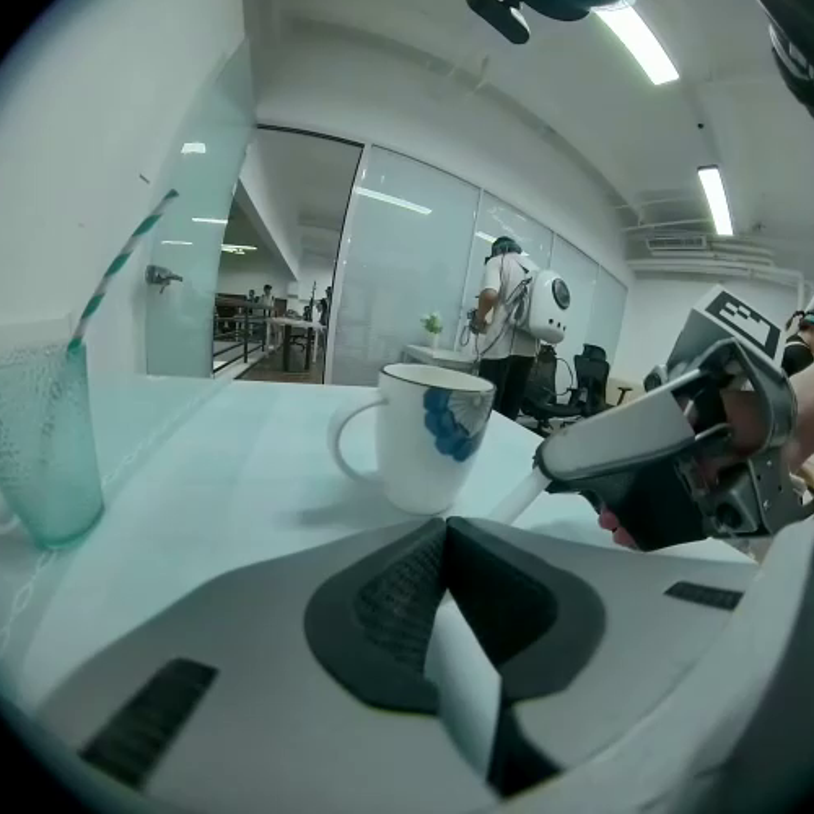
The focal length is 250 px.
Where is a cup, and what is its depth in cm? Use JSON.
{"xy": [433, 412], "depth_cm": 13.1}
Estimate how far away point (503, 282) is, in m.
1.355
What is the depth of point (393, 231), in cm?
166.3
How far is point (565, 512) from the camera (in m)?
0.190
